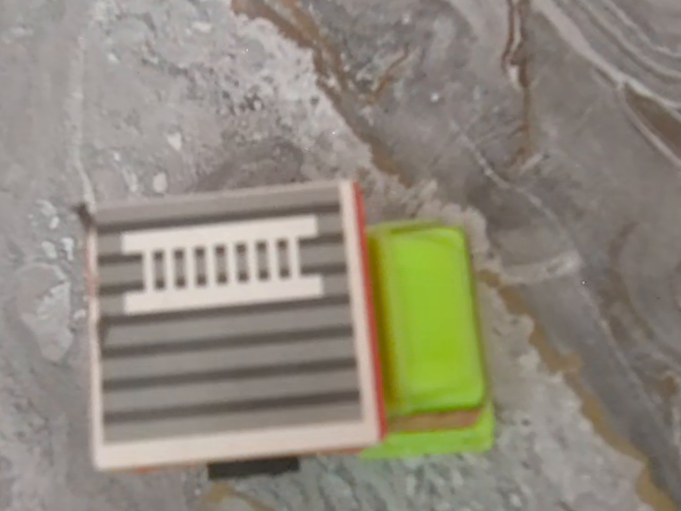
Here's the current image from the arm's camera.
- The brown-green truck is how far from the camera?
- The camera is 73 mm from the brown-green truck.
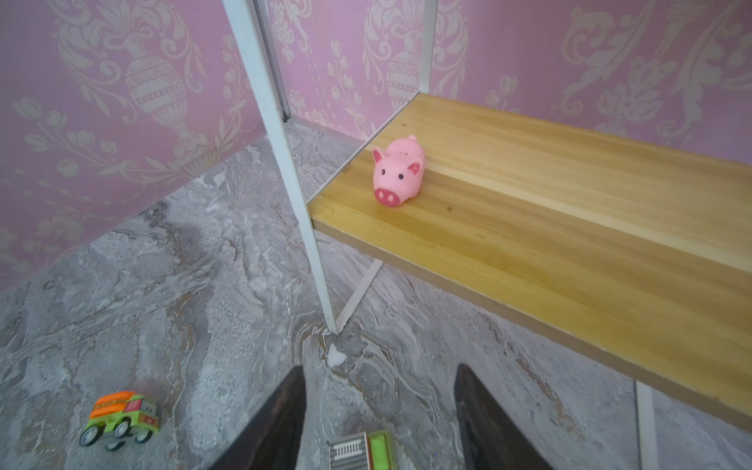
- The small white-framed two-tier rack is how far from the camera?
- The camera is 159 mm from the small white-framed two-tier rack.
